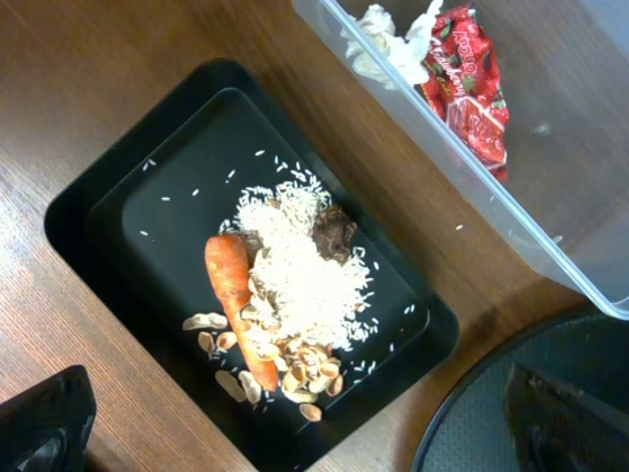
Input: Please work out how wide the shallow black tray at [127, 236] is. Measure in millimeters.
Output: 192 mm
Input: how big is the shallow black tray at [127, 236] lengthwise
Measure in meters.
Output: 0.281 m
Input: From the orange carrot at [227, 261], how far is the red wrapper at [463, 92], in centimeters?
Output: 21.4 cm
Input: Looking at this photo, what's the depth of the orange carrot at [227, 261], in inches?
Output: 12.1 in
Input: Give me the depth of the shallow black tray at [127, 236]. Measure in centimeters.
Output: 33.7 cm
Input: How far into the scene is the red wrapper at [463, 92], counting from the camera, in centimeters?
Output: 31.6 cm
